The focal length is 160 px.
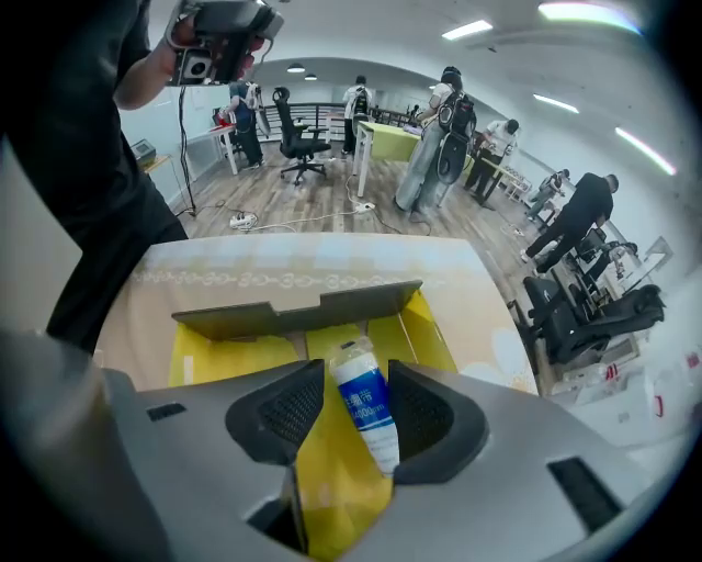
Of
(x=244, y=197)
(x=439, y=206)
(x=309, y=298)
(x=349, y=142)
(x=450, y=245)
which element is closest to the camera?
(x=309, y=298)

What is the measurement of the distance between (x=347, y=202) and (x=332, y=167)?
109.6cm

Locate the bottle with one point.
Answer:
(363, 413)

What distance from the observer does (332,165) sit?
2328 mm

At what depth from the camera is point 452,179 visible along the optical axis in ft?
4.24

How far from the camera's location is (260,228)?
1.33 meters

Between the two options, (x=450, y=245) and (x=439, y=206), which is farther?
(x=439, y=206)

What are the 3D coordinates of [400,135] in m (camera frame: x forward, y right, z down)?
(1.233, 0.470, -1.363)

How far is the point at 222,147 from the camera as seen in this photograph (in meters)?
2.29

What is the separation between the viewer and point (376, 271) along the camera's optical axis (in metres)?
0.19

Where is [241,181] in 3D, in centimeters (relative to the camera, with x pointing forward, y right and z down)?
(184.6, -150.4, -136.2)

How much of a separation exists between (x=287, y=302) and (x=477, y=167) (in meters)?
3.80

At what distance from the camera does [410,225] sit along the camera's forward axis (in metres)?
1.59

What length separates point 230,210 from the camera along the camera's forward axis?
1.46 m

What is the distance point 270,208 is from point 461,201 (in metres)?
2.73

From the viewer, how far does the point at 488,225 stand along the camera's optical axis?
193.7 cm

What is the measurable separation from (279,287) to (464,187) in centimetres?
394.6

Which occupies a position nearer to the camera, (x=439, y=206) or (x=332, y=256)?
(x=332, y=256)
